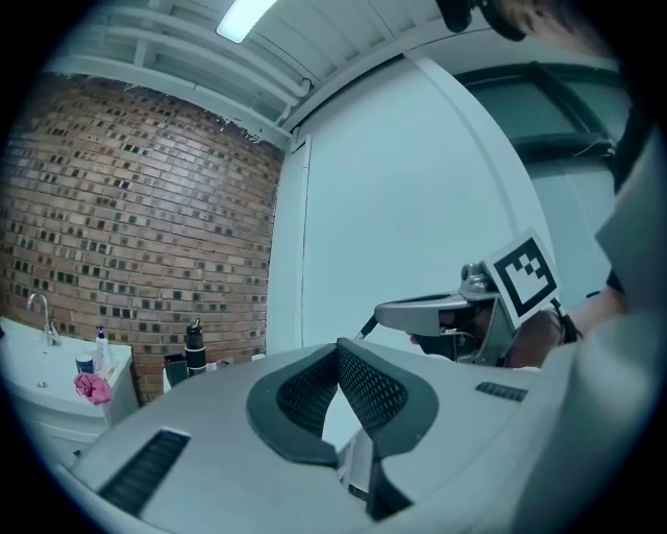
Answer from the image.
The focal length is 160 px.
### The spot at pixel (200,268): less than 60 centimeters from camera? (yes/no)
no

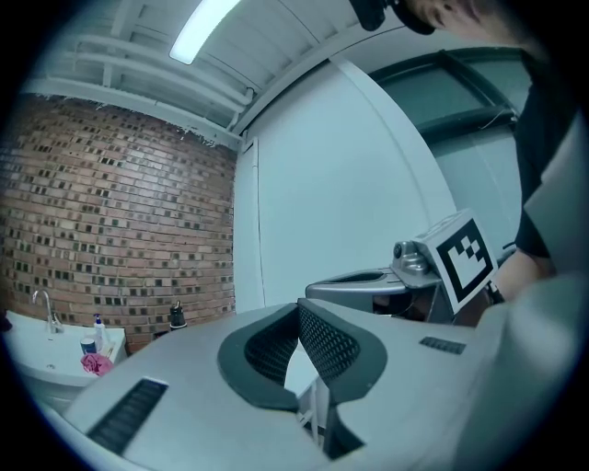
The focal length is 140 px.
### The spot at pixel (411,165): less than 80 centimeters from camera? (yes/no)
yes

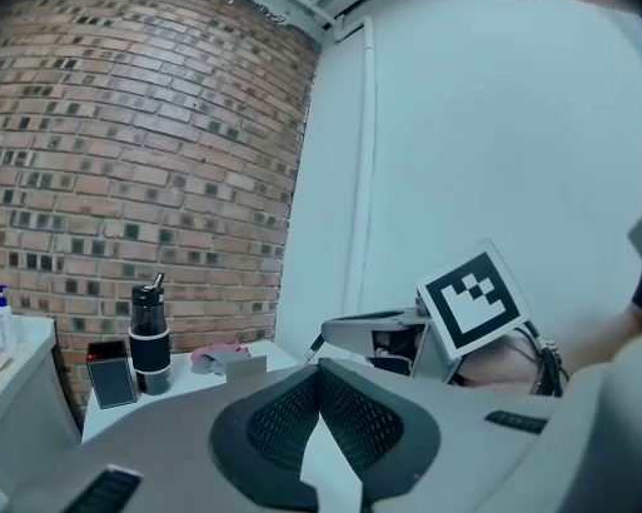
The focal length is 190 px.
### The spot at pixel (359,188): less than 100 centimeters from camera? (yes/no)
yes

